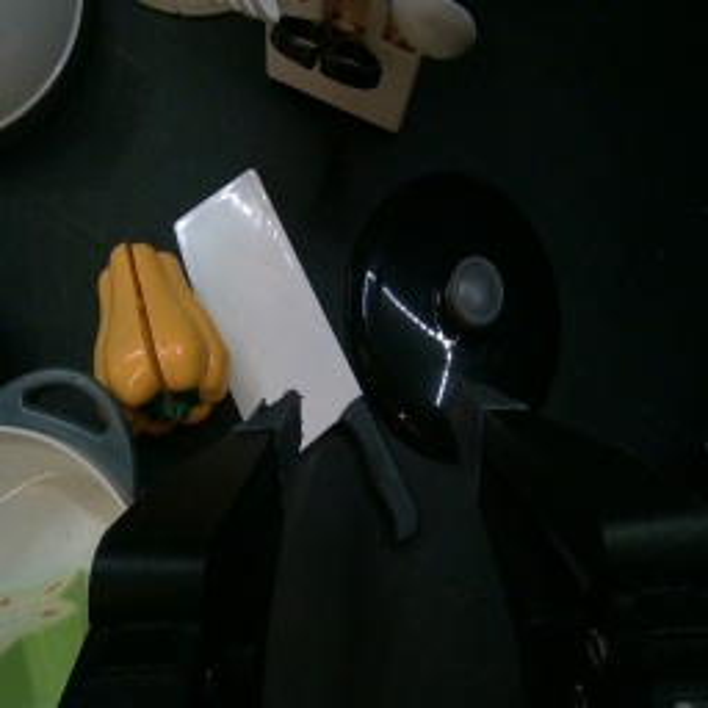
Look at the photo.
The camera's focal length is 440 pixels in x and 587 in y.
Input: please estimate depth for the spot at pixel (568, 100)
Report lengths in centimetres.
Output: 24.5 centimetres
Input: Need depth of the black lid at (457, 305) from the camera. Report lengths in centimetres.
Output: 19.7 centimetres
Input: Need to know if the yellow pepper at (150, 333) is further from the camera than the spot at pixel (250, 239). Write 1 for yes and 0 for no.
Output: 0
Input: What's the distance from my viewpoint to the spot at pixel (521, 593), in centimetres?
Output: 10.4 centimetres
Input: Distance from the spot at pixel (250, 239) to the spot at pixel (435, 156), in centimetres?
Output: 10.3 centimetres
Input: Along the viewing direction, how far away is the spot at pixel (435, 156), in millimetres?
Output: 230 millimetres
